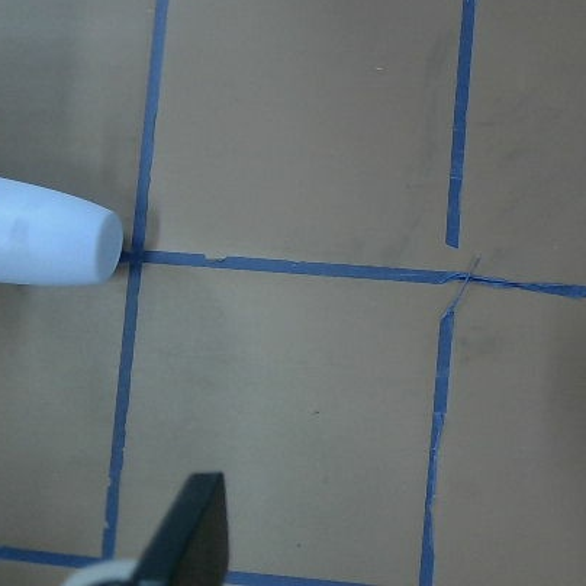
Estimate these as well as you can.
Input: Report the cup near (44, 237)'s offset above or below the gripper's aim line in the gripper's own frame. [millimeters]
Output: Up: 28 millimeters
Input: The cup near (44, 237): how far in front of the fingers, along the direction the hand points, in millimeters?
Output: 306 millimeters
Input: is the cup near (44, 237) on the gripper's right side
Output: Nope
